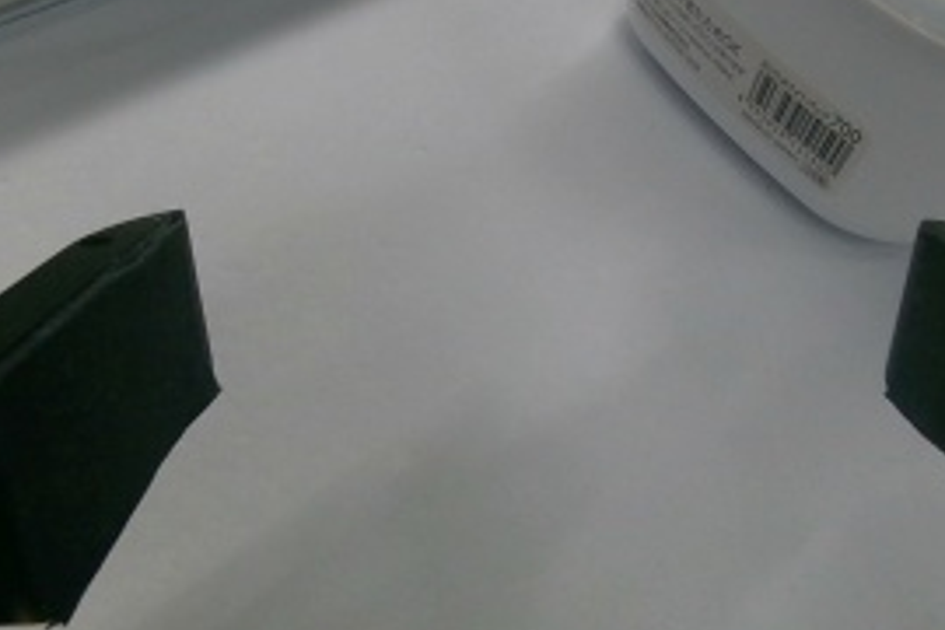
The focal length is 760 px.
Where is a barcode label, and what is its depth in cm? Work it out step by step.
Pixel: (799, 120)
Edge pixels: (750, 89), (845, 161)
Span in pixels = sqrt((845 - 750)^2 + (161 - 89)^2) = 119 px
True span: about 2.5 cm
Distance from the camera = focal length * true span / span in pixels = 760 * 2.5 / 119 = 16.0 cm
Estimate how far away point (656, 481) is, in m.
0.137
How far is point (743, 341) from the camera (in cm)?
15.4
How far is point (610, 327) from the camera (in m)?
0.155
